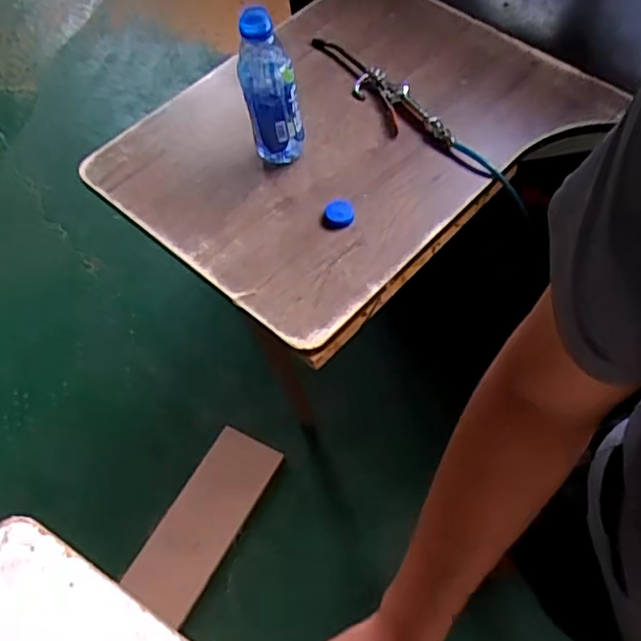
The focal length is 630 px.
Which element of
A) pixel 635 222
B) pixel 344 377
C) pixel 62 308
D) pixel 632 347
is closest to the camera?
pixel 635 222

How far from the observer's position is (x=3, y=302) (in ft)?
5.90

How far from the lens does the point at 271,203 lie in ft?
2.90

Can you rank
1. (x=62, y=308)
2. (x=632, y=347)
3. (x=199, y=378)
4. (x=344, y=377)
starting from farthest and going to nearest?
1. (x=62, y=308)
2. (x=199, y=378)
3. (x=344, y=377)
4. (x=632, y=347)

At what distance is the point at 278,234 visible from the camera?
2.826 feet

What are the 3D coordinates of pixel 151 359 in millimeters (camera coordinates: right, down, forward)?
(-443, 106, 1706)

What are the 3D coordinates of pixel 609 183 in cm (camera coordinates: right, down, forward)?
(13.8, -6.5, 29.2)

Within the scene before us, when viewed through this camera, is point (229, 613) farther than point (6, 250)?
No

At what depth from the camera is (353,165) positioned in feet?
2.97

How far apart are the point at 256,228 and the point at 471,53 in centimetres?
42.6

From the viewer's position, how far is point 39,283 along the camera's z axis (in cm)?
184.7

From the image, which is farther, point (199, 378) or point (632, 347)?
point (199, 378)

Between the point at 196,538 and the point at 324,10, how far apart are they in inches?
43.77

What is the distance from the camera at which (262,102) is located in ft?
2.73

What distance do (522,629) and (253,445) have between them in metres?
0.72

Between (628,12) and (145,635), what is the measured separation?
113.5 centimetres

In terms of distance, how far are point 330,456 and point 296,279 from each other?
0.69 metres

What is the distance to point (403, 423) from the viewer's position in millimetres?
1367

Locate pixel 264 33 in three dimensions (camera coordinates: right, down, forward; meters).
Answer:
(-0.062, -0.332, 0.754)

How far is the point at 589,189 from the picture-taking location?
12.43 inches

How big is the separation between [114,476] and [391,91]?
1.09m

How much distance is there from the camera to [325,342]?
2.521 feet

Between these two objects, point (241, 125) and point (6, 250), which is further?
point (6, 250)
